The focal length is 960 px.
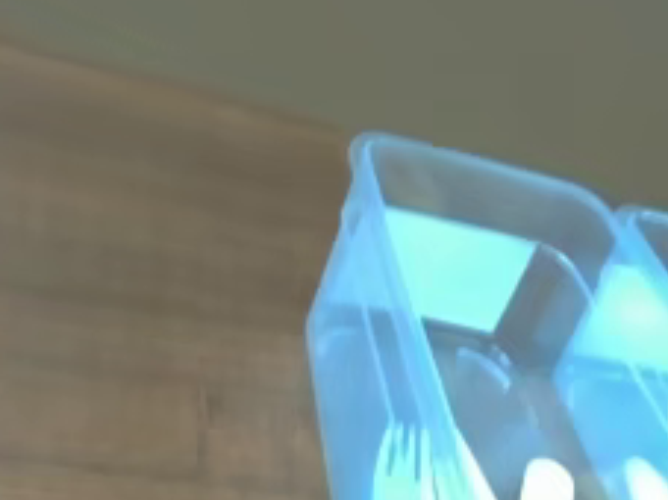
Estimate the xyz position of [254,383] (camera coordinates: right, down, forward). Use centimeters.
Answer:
(-3.3, 5.7, 41.8)

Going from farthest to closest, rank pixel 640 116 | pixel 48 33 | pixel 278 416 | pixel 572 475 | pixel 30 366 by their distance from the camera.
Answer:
pixel 640 116, pixel 48 33, pixel 572 475, pixel 278 416, pixel 30 366

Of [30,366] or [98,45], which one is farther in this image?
[98,45]

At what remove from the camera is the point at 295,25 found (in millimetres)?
617

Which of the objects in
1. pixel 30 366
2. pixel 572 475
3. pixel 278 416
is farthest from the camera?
pixel 572 475

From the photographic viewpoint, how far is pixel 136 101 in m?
0.600

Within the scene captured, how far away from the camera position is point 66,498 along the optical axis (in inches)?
13.24

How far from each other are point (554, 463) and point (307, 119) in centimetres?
31.1

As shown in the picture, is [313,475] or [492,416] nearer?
[313,475]

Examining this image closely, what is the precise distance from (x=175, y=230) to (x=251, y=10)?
18.4 centimetres

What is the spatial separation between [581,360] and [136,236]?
229 mm

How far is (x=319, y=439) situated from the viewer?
0.407 m

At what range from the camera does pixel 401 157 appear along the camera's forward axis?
425 millimetres

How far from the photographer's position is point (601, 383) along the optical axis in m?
0.454

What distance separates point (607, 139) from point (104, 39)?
1.181 ft

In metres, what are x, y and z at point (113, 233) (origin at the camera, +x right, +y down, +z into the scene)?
(-0.107, -0.008, 0.474)

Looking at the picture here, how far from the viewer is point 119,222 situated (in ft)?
1.586

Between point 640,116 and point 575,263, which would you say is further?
point 640,116

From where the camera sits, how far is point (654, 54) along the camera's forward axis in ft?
2.142

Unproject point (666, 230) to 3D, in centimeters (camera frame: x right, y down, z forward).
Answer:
(16.6, -1.0, 46.6)

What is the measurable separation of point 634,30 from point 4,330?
45.8 cm

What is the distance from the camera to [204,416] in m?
0.393

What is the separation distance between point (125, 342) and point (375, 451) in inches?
5.22
